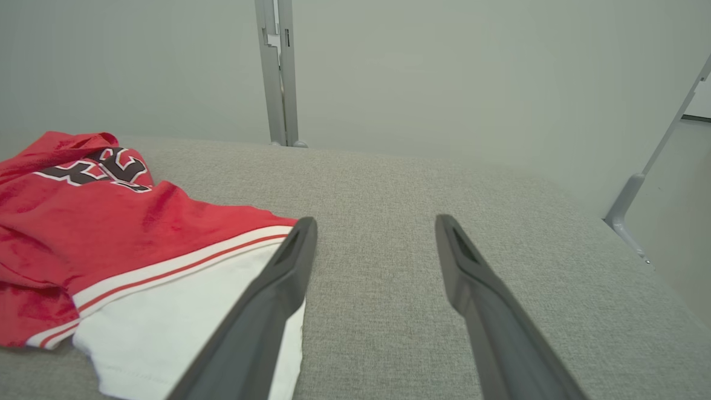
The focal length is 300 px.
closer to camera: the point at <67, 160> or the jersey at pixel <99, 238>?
The jersey at pixel <99, 238>.
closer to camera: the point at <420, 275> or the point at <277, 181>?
The point at <420, 275>.
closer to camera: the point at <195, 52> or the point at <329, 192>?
The point at <329, 192>.
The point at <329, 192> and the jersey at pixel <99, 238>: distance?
20.5 centimeters.
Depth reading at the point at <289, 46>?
67.6 centimeters.
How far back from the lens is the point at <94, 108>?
76.3 centimeters.
